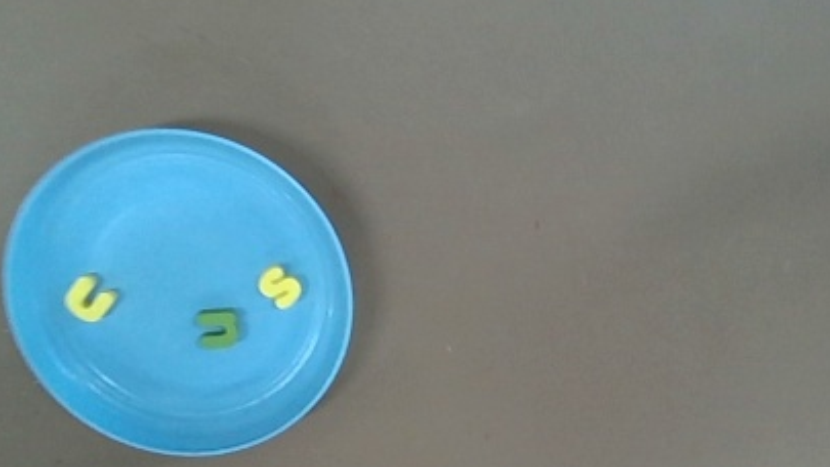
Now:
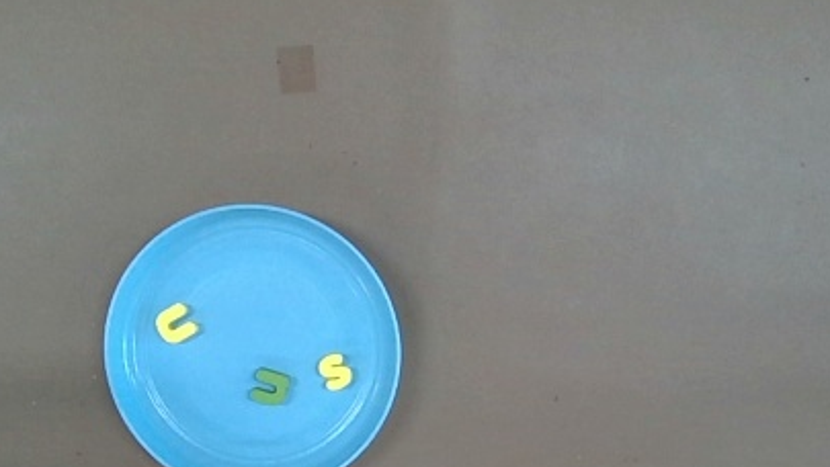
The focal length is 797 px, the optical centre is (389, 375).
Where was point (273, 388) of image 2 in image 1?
[221, 328]
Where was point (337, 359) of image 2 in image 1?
[276, 273]
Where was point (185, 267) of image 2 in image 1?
[69, 234]
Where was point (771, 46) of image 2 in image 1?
out of view
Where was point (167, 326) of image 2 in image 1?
[80, 305]
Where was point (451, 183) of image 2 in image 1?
[326, 16]
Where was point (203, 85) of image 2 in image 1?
out of view
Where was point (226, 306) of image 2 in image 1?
[133, 259]
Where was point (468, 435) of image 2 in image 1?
[453, 299]
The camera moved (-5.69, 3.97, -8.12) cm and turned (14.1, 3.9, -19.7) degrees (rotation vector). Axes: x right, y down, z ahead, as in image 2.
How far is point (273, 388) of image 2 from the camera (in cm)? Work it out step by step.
Match in image 1: (221, 328)
Lens distortion: small
With the camera's turn undone = (221, 328) rotated by (-14.1, -3.9, 19.7) degrees = (155, 458)
Parallax in x = 155 - 273 = -118 px
Pixels from centre = 155 - 389 = -234 px
Depth = (focal length × move right - pixels from centre × move ahead) / parallax = (797 × (-5.69) - (-234) × (-8.12)) / (-118) = (-4534.93 - 1900.08) / (-118) = -6435.01 / (-118) = 54.5 cm
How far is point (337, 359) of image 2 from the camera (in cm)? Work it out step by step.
Match in image 1: (276, 273)
Lens distortion: small
With the camera's turn undone = (276, 273) rotated by (-14.1, -3.9, 19.7) degrees = (230, 425)
Parallax in x = 230 - 337 = -107 px
Pixels from centre = 230 - 389 = -159 px
Depth = (focal length × move right - pixels from centre × move ahead) / parallax = (797 × (-5.69) - (-159) × (-8.12)) / (-107) = (-4534.93 - 1291.08) / (-107) = -5826.01 / (-107) = 54.4 cm
